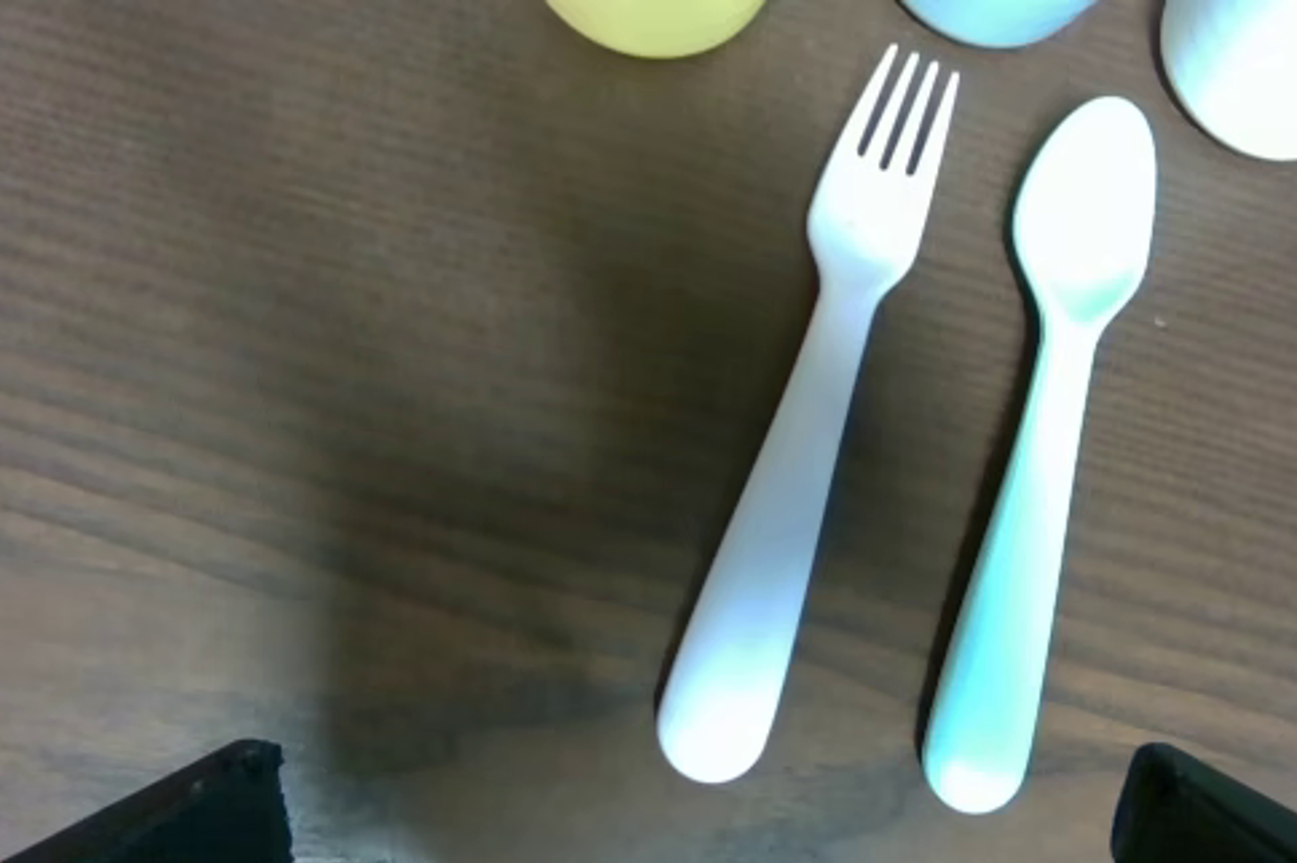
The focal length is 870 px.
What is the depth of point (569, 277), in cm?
18.4
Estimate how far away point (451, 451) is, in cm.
17.5
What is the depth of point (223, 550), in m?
0.165
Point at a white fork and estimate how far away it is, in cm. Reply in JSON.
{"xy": [805, 443], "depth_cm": 17.9}
